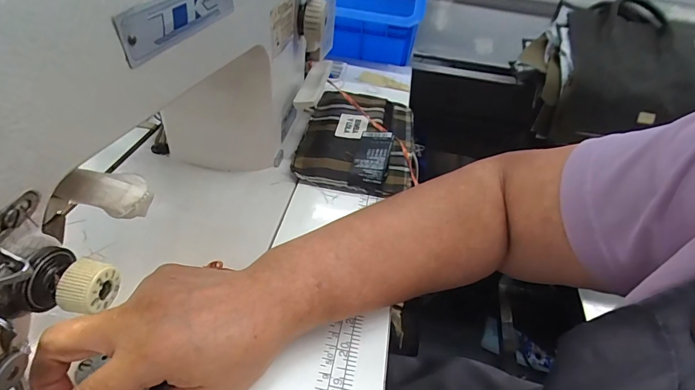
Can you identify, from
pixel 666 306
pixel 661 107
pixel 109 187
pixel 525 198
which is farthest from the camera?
pixel 661 107

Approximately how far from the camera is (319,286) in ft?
0.804

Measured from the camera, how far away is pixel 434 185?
31.6 centimetres

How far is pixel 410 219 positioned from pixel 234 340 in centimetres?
14.6

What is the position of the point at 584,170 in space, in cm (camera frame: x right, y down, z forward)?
(16.5, -1.7, 26.4)

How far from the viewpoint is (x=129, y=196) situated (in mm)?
165

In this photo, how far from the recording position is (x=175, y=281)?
0.230m

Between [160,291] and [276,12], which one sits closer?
[160,291]

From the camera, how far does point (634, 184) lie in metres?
0.235

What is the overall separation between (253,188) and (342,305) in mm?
181

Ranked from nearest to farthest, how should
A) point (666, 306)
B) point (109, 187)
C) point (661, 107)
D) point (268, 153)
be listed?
point (109, 187), point (666, 306), point (268, 153), point (661, 107)

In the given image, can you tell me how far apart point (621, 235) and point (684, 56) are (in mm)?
584

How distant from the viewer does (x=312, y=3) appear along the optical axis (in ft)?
1.205

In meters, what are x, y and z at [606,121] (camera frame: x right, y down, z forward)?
(0.415, -0.117, 0.607)

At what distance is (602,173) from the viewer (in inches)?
9.96

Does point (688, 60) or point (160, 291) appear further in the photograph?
point (688, 60)

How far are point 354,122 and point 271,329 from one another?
286 mm

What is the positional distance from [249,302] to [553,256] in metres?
0.216

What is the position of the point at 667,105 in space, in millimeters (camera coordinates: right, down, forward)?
(506, -142, 598)

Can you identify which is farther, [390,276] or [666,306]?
[390,276]

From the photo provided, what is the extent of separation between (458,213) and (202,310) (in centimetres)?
19.3

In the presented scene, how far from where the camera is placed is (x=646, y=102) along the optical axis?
1.967 feet

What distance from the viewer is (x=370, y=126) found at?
0.450 meters
